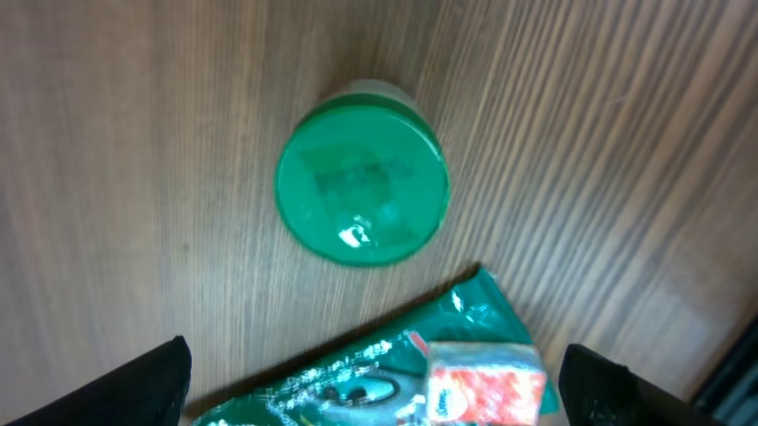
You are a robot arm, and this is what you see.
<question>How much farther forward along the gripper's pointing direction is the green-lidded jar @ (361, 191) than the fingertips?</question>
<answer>5.8 cm</answer>
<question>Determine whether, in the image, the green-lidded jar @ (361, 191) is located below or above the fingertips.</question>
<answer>above</answer>
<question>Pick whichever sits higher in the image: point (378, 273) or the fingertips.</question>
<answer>point (378, 273)</answer>
